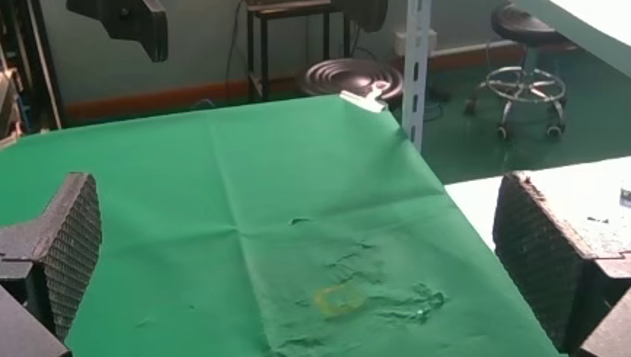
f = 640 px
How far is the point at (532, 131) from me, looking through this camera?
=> 2714 millimeters
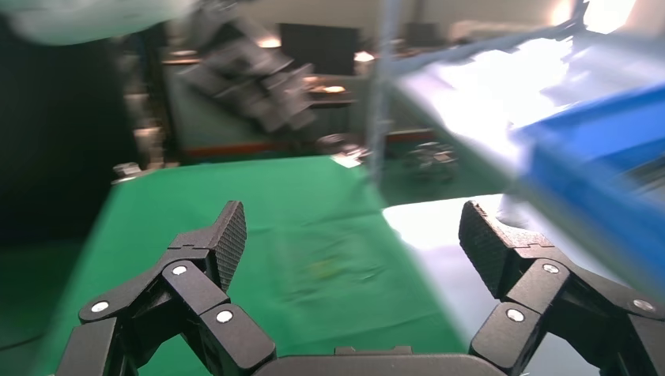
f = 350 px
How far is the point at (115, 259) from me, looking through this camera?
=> 626 millimeters
